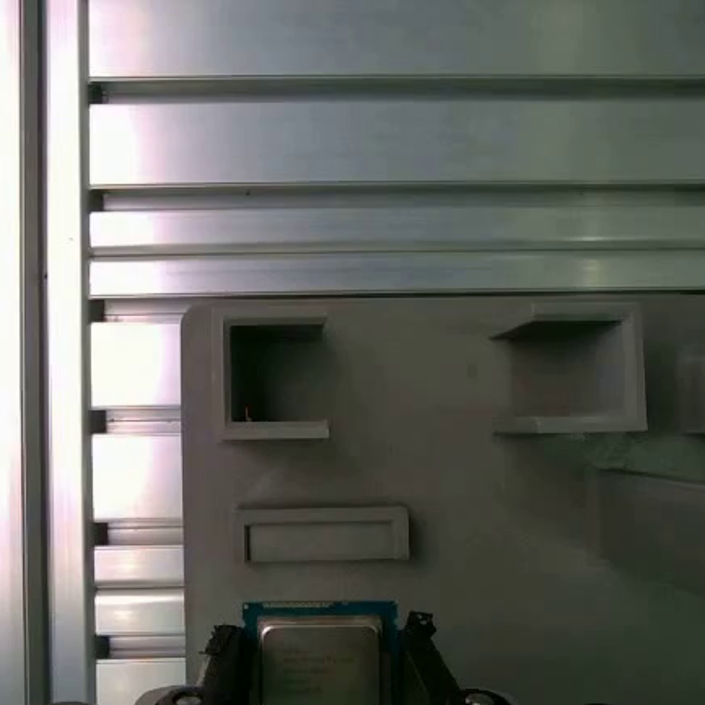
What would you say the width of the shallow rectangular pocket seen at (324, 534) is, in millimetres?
18 mm

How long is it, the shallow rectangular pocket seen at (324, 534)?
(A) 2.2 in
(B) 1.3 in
A

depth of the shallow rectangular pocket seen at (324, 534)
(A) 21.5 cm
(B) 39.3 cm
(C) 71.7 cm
A

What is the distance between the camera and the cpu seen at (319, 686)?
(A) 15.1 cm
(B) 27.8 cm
A

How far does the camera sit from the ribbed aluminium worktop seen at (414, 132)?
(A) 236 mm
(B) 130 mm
A

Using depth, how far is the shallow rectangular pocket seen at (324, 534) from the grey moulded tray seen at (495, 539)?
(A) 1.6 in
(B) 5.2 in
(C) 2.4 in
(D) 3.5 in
C

